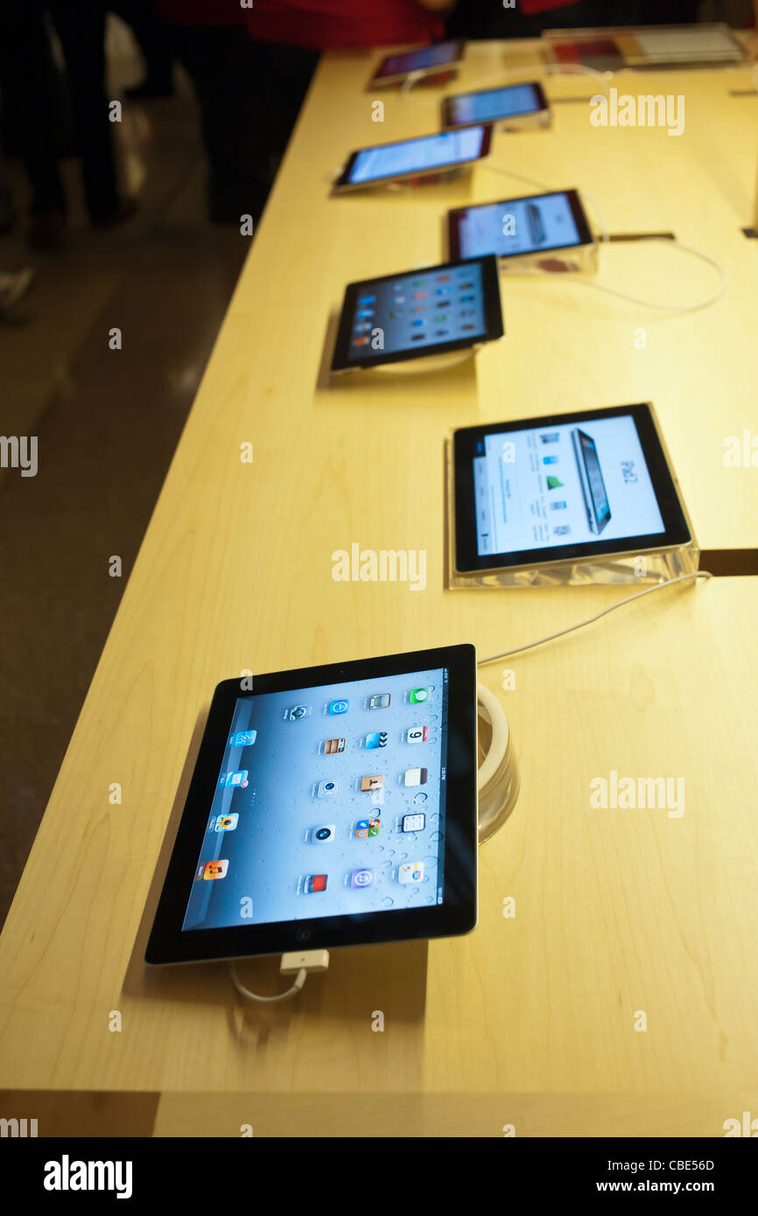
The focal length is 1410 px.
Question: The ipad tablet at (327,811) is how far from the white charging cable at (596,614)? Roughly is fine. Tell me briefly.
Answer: It's about 28 centimetres.

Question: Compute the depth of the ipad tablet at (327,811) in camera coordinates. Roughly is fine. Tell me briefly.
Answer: 91 centimetres, roughly.

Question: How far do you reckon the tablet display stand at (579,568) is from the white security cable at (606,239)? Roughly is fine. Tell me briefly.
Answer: Straight line: 61 centimetres.

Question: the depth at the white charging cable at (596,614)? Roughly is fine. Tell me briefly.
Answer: The camera is 106 centimetres from the white charging cable at (596,614).

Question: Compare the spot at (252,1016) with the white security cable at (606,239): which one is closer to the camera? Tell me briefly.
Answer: The spot at (252,1016) is closer to the camera.

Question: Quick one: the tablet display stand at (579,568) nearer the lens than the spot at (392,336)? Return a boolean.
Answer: true

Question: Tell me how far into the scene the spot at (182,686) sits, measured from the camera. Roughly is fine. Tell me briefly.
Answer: 106 centimetres or so.

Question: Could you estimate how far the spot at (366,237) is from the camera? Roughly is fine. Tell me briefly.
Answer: It's about 164 centimetres away.

